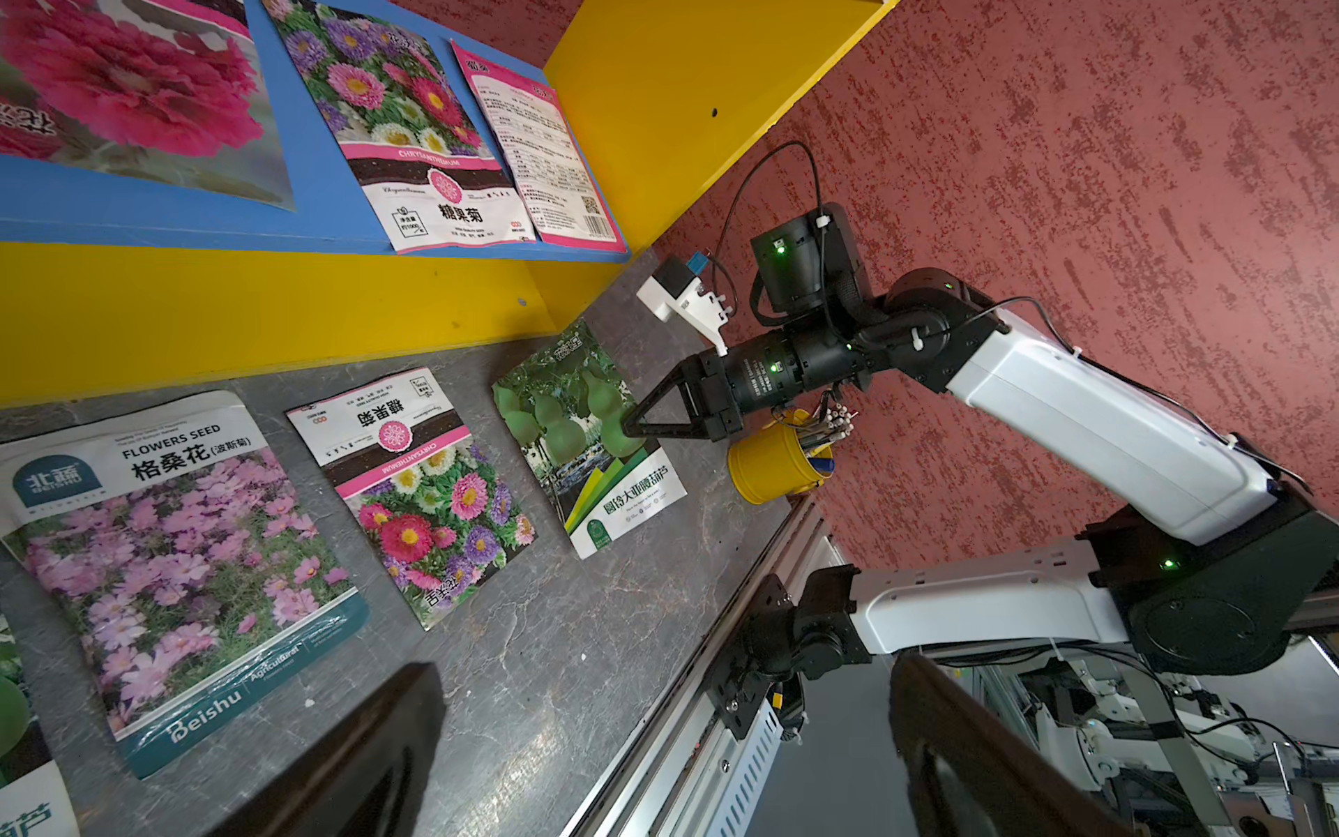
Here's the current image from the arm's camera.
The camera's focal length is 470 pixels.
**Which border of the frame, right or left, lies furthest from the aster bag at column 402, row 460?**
right

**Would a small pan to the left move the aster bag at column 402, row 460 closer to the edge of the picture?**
no

